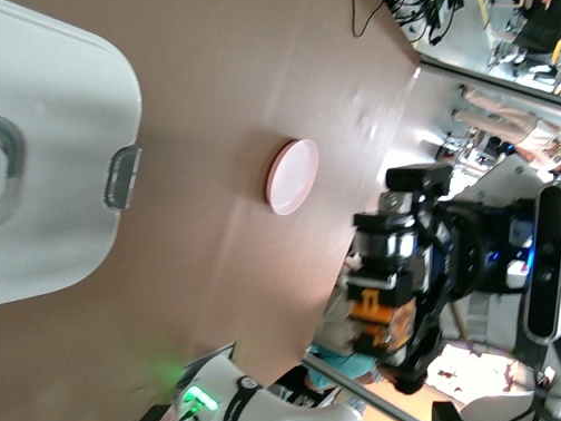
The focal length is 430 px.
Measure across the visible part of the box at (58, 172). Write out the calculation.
Real size ~ 24.3 cm
Endpoints: (58, 21), (58, 290)
Size in pixels = 290 - 21 = 269 px
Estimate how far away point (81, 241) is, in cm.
42.2
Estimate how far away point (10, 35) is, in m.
0.30
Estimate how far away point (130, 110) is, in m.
0.40
